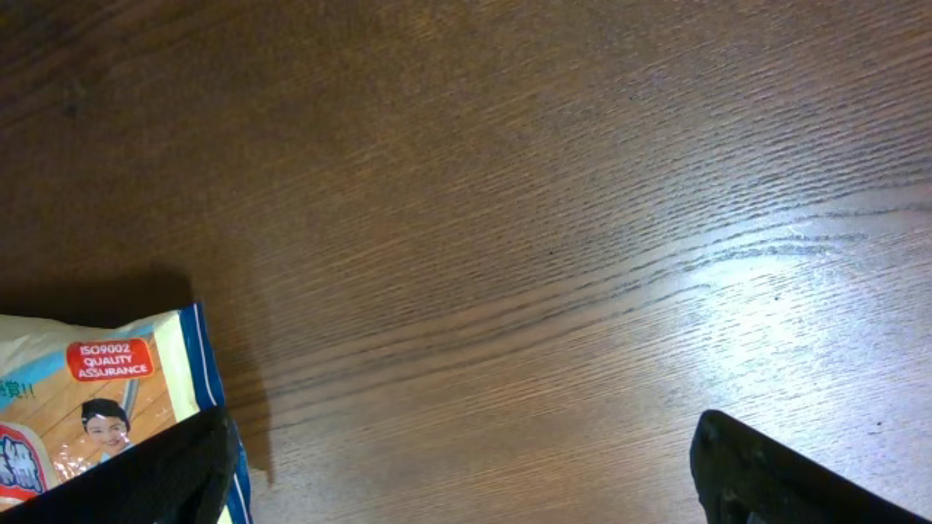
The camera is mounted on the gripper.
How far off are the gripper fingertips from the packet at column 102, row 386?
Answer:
Approx. 18.1 cm
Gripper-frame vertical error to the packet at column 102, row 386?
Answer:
Down by 5.8 cm
